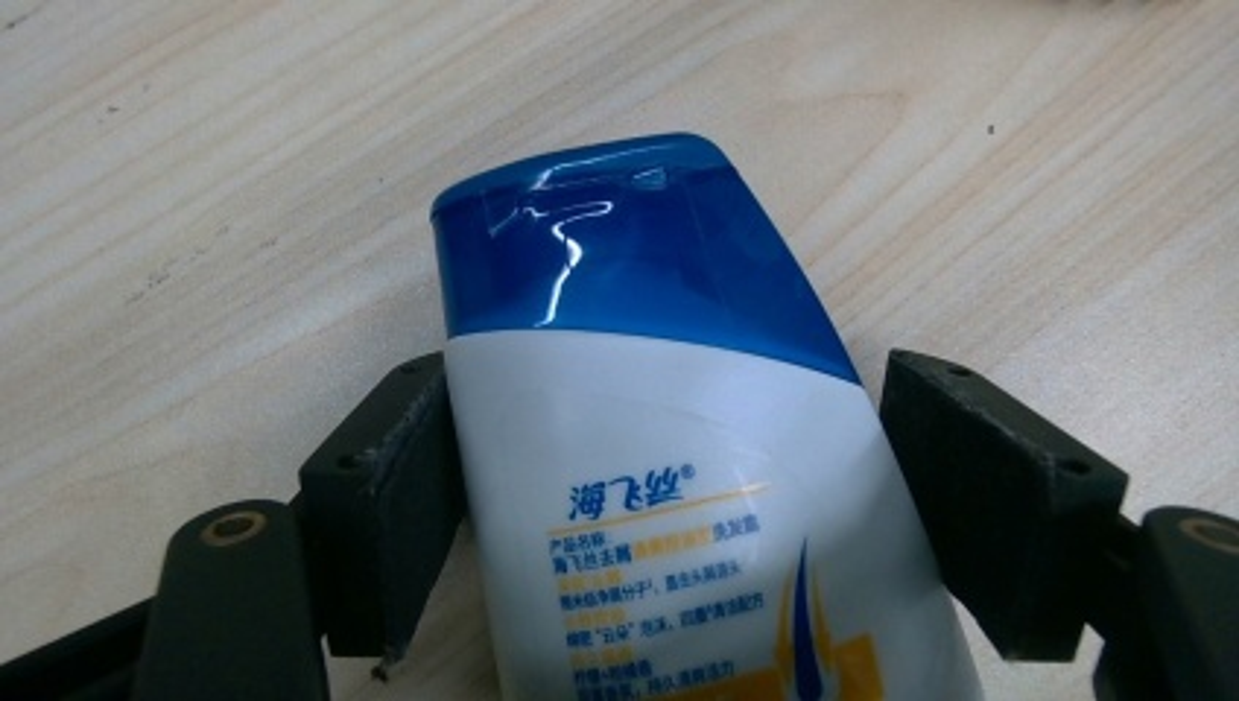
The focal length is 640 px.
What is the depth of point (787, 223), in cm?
11.3
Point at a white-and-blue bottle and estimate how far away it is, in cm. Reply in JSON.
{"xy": [644, 424], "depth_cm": 7.2}
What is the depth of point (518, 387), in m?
0.08
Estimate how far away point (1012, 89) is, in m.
0.12
